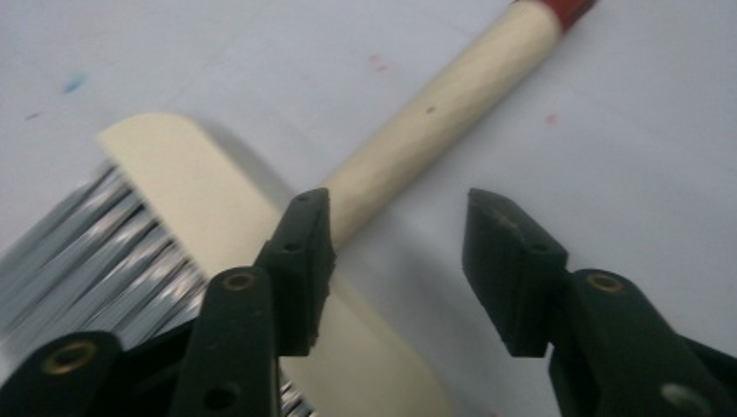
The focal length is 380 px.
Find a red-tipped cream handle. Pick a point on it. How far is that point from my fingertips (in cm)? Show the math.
Where the fingertips would meet: pixel (397, 230), depth ≈ 11.2 cm
Red-tipped cream handle: pixel (515, 44), depth ≈ 14.1 cm
Ahead = object depth − fingertip depth = 14.1 − 11.2 = 2.9 cm
Right of the fingertips ≈ 4.7 cm
Down from the fingertips ≈ -6.8 cm
Distance = √(ahead² + right² + down²) = √(2.9² + 4.7² + (-6.8)²) = 8.8 cm
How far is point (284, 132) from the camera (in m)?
0.155
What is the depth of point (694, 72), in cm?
14.9
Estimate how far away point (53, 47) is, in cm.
17.9
